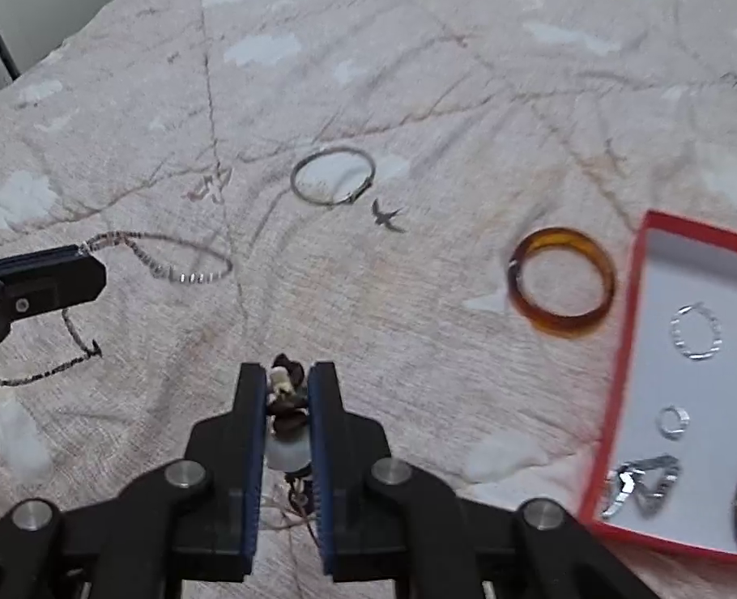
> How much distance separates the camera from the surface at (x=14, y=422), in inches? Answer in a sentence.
The z-distance from the camera to the surface at (x=14, y=422) is 11.3 in.
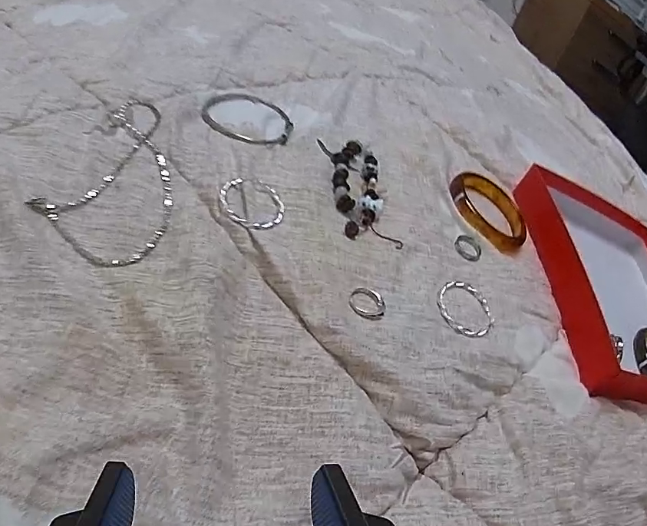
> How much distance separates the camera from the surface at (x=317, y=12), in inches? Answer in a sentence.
The z-distance from the camera to the surface at (x=317, y=12) is 24.4 in.
